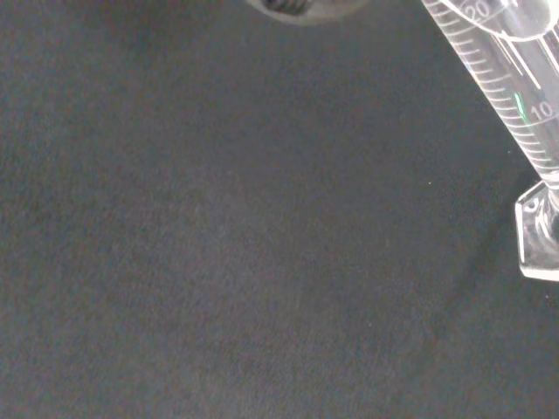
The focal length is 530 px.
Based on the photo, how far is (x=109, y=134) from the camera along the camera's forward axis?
26.6 cm

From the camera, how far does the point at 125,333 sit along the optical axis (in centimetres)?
27.1

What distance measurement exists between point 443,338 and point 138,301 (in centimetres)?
15.6

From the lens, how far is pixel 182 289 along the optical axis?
27.0cm

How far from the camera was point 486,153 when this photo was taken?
269 mm

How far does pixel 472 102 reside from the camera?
26.8 cm

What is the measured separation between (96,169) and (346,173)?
125 millimetres

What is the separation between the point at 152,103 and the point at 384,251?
0.14 meters

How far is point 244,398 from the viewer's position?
0.27 meters

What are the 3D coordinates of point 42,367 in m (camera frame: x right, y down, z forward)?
(-0.120, 0.079, 0.271)

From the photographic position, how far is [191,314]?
0.888 feet

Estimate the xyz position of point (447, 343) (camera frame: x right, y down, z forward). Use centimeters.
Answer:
(8.4, 6.8, 27.4)

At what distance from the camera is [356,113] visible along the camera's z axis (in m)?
0.27

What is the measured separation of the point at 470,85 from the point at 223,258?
15.1 centimetres

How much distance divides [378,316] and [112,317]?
135mm

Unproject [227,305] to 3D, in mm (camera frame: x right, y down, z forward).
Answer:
(-28, 49, 271)

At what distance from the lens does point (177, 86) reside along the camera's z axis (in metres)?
0.27

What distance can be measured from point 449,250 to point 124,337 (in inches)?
6.69
